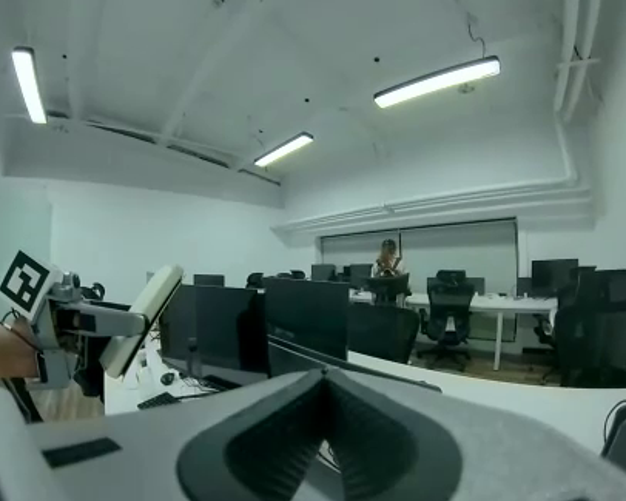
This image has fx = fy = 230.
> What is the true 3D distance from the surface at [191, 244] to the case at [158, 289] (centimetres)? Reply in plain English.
The actual distance between the surface at [191, 244] and the case at [158, 289] is close to 417 centimetres.
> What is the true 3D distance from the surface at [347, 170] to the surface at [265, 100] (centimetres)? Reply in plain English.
The actual distance between the surface at [347, 170] and the surface at [265, 100] is close to 193 centimetres.
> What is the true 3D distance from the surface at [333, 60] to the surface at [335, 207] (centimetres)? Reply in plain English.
The actual distance between the surface at [333, 60] and the surface at [335, 207] is close to 260 centimetres.
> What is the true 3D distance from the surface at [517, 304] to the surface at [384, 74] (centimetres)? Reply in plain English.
The actual distance between the surface at [517, 304] and the surface at [384, 74] is close to 306 centimetres.
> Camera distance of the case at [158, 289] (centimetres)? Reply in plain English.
In this image, the depth of the case at [158, 289] is roughly 27 centimetres.
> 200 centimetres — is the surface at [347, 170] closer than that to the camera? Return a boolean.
false
